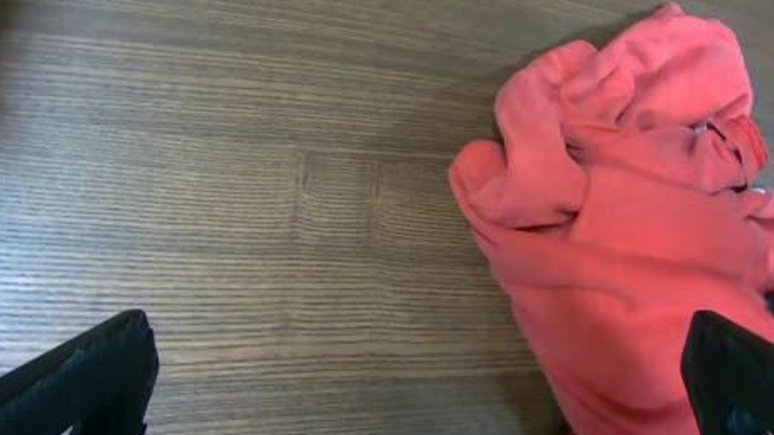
- the red cloth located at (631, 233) left-right relation to gripper: right
- the red cloth offset from fingertips along pointing direction: 12.9 centimetres
